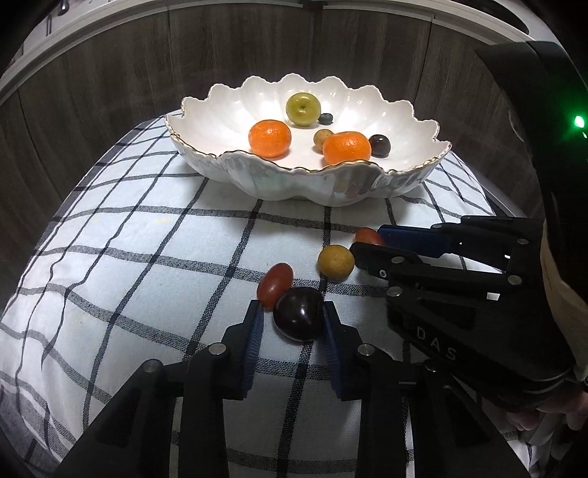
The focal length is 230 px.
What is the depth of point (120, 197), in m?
0.190
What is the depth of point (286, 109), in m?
0.259
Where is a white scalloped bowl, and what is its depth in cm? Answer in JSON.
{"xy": [211, 131], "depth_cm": 22.6}
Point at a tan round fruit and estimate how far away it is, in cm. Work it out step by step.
Position in the image: (335, 263)
Edge pixels: (321, 250), (350, 273)
Size in the image = √((350 - 321)² + (273 - 250)²) = 37 px
True size ≈ 2.3 cm
Distance = focal length × true size / size in the image = 230 × 2.3 / 37 = 14.3 cm
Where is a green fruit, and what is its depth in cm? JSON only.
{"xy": [303, 107], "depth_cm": 24.9}
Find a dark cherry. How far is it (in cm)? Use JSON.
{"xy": [298, 317], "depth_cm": 10.8}
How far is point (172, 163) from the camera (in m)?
0.227
